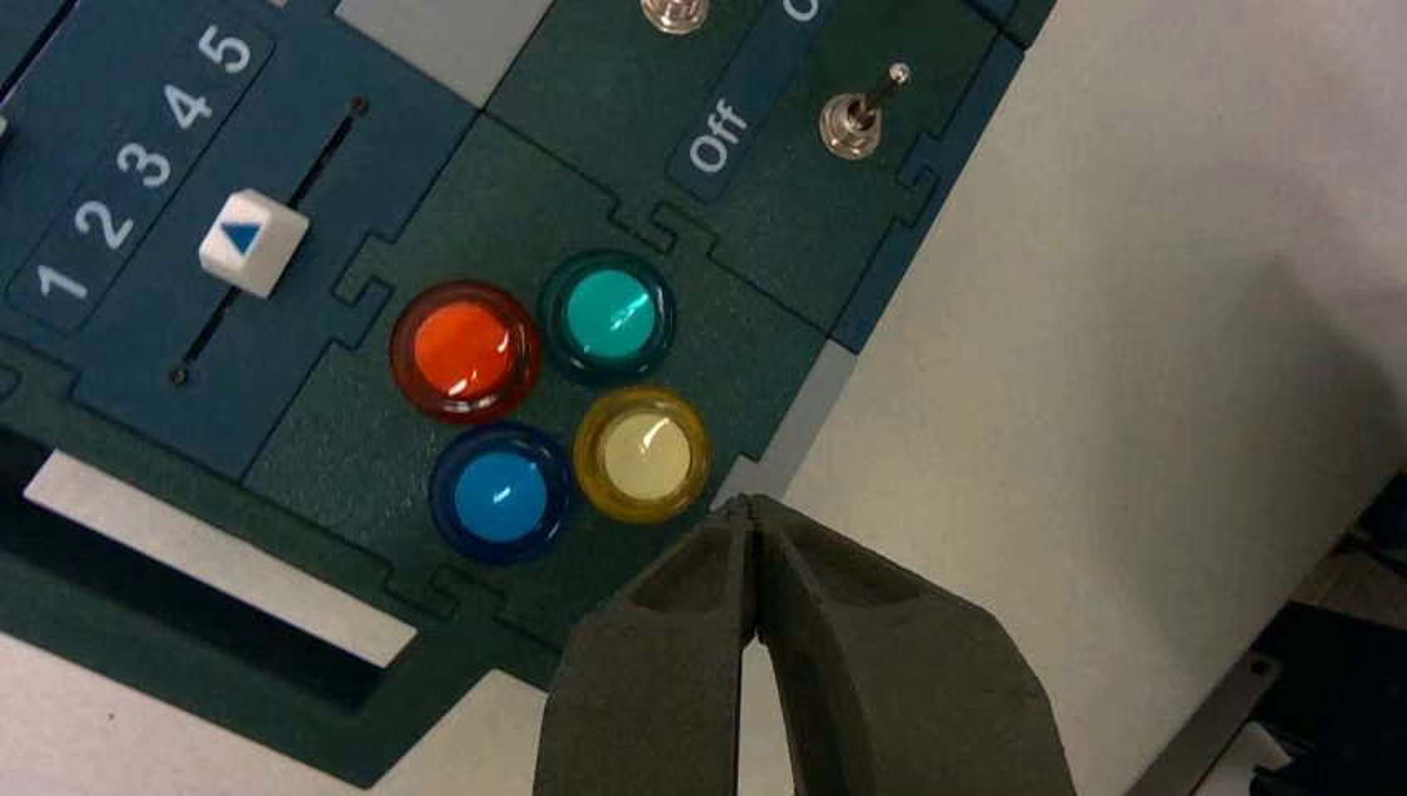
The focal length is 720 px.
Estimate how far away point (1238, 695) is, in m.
0.427
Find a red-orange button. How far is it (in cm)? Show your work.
Position in the image: (467, 350)
Endpoints: (389, 352), (541, 352)
Apparent size = 541 - 389 = 152 px
Actual size ~ 3.3 cm
Distance = focal length * actual size / apparent size = 720 * 3.3 / 152 = 15.6 cm
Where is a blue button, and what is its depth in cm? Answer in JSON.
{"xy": [500, 493], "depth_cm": 15.9}
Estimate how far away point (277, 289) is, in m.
0.155
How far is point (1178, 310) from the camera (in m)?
0.312
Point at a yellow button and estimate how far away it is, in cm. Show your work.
Position in the image: (647, 456)
Endpoints: (573, 461), (711, 448)
Apparent size = sqrt((711 - 573)**2 + (461 - 448)**2) = 139 px
Actual size ~ 3.2 cm
Distance = focal length * actual size / apparent size = 720 * 3.2 / 139 = 16.6 cm
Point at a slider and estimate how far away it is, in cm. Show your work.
Position in the image: (254, 244)
Endpoints: (227, 282), (275, 201)
Apparent size = sqrt((275 - 227)**2 + (282 - 201)**2) = 94 px
Actual size ~ 1.9 cm
Distance = focal length * actual size / apparent size = 720 * 1.9 / 94 = 14.6 cm
